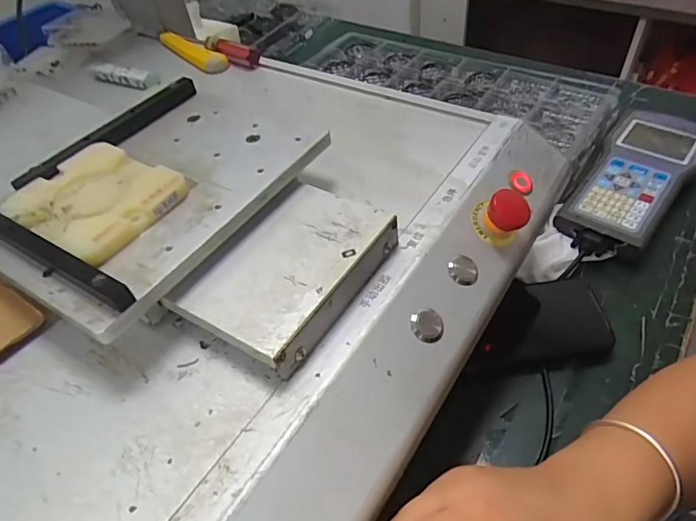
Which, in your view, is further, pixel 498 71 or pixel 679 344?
pixel 498 71

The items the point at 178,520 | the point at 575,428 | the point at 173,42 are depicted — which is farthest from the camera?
the point at 173,42

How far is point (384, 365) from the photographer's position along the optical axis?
0.271 meters

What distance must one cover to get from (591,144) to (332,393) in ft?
1.520

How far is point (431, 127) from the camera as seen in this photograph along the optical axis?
412 mm

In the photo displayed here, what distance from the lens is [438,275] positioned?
31.0cm

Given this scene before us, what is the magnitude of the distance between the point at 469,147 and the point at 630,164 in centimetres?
26.1

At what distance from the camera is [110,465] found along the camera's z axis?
241mm

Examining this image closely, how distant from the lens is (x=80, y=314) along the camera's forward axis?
0.839 ft

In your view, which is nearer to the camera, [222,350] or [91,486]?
[91,486]

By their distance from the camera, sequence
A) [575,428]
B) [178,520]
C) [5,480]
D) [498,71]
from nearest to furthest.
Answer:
[178,520] → [5,480] → [575,428] → [498,71]

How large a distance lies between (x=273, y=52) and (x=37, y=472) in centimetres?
74.9

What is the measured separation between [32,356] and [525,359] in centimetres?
35.1

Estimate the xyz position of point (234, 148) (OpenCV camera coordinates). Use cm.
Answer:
(-7.7, -7.6, 34.3)

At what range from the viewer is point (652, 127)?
1.850 ft

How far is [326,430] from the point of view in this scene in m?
0.245

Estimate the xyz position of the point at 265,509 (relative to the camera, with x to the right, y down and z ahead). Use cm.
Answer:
(-3.7, 11.4, 22.3)

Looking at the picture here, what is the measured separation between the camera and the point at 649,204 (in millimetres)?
478

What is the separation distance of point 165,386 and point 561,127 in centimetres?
54.1

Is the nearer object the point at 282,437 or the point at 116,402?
the point at 282,437

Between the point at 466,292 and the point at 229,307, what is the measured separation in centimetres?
14.5

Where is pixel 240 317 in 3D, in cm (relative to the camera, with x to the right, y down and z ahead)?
(-5.7, 3.1, 26.6)

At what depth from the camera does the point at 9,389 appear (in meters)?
0.277
